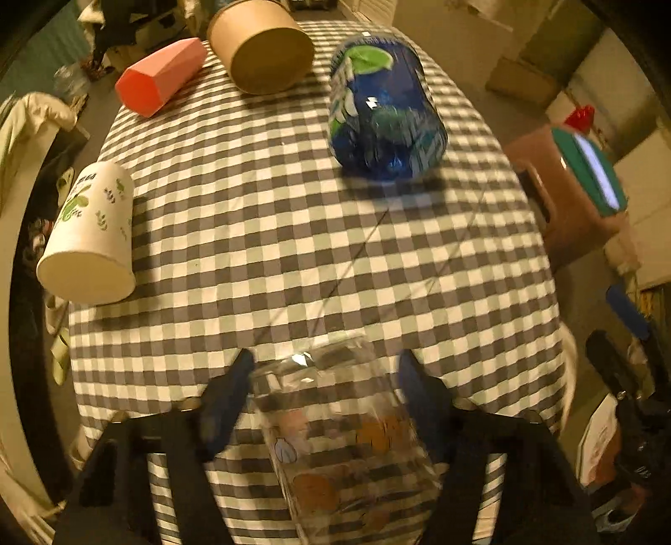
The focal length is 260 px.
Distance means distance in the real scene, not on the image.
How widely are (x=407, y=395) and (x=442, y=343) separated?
0.170ft

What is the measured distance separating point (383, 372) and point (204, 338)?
0.103 meters

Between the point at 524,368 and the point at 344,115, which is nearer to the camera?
the point at 344,115

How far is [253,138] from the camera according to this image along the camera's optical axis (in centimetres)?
16.6

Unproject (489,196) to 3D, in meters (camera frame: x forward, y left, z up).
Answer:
(0.156, -0.122, 0.068)

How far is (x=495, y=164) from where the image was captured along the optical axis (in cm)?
16.3

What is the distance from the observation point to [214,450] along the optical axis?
6.3 centimetres

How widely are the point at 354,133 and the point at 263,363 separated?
0.433 feet

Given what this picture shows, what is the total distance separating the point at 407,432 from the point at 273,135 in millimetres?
216

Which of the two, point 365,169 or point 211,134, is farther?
point 211,134

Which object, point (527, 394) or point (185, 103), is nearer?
point (527, 394)

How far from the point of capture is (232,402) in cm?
8.2

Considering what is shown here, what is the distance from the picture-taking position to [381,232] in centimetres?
15.1

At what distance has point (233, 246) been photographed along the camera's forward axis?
5.81 inches

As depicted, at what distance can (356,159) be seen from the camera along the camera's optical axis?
13.8 centimetres

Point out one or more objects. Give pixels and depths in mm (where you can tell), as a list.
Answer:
- brown paper cup (263,54)
- white paper cup (87,243)
- checkered table (293,234): 150 mm
- clear glass cup (336,427)
- blue bottle (385,113): 103 mm
- pink cup (159,75)

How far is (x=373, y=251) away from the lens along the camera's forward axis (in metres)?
0.148

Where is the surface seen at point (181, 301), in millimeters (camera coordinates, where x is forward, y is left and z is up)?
(140, 88, -9)
